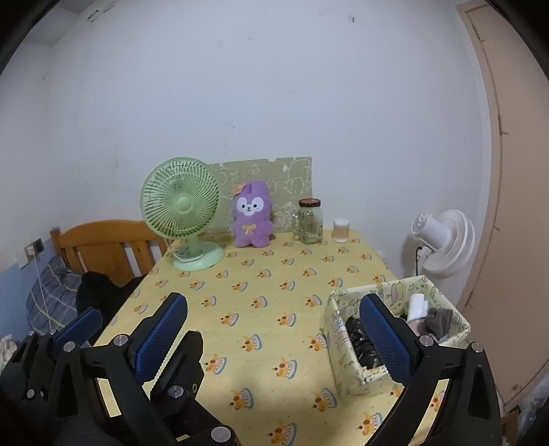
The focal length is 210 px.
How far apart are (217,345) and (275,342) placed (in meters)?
0.11

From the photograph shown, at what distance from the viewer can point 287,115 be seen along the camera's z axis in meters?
0.65

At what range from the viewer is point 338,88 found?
0.60 m

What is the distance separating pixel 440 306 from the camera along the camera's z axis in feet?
0.83

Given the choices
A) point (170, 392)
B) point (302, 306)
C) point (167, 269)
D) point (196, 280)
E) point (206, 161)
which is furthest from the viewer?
point (206, 161)

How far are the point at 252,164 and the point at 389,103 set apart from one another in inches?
23.31

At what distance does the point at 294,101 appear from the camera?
2.056ft

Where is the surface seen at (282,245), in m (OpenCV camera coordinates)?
(0.031, 0.034, 0.709)

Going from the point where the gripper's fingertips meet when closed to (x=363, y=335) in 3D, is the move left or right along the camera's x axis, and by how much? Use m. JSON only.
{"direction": "right", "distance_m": 0.130}

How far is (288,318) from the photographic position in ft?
1.31

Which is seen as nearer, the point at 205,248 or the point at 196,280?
the point at 196,280

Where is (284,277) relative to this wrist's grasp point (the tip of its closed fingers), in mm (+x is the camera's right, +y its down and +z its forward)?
(30, 71, 406)

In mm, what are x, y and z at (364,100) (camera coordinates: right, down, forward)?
(340, -500, 612)

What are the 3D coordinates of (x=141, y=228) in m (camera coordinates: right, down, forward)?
(-0.553, -0.028, 0.769)

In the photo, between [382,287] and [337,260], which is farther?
[337,260]

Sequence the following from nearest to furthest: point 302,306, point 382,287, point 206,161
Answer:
point 382,287 < point 302,306 < point 206,161

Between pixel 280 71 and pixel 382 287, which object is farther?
pixel 280 71

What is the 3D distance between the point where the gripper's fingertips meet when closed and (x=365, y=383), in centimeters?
16.4

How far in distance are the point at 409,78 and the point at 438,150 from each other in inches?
13.27

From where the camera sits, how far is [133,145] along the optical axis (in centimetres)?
66.3

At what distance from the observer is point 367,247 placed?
0.64 m

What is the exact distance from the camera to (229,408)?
22.2 centimetres

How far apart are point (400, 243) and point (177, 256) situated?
35.18 inches

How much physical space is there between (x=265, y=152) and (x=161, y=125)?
1.376 ft

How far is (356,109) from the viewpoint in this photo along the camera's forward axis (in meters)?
0.63

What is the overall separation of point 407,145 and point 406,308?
670mm

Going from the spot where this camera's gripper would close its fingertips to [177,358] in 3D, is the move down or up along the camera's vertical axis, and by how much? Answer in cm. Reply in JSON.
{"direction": "down", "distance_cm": 2.3}
